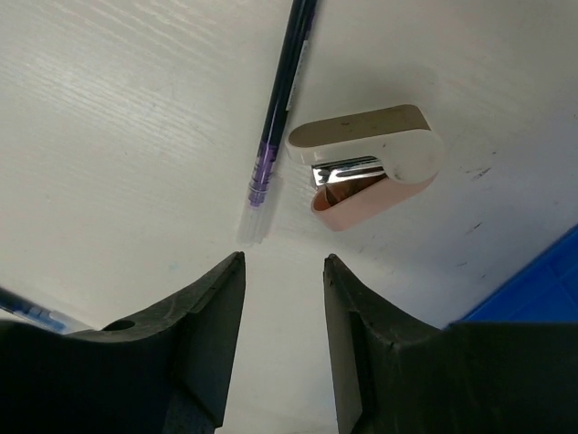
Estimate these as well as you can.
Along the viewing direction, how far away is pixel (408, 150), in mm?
approx. 145 millimeters
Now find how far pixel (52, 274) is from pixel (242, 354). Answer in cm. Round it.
approx. 15 centimeters
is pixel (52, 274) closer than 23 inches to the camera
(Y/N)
Y
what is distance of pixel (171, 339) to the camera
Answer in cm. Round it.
approx. 7 centimeters
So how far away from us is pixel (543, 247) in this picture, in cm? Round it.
approx. 21 centimeters
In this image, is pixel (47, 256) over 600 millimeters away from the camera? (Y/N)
N
